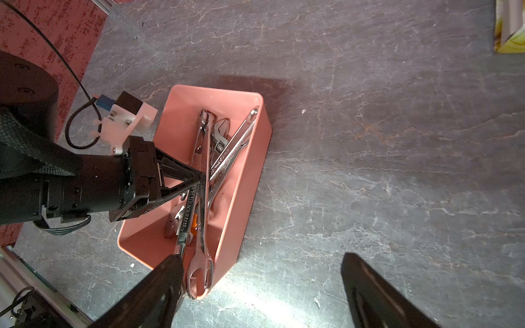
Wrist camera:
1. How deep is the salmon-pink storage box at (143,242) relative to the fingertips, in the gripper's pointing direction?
0.128 meters.
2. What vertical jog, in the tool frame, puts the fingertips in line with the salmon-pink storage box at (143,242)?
You'd move 0.132 meters down.
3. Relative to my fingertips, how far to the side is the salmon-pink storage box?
Around 0.172 meters left.
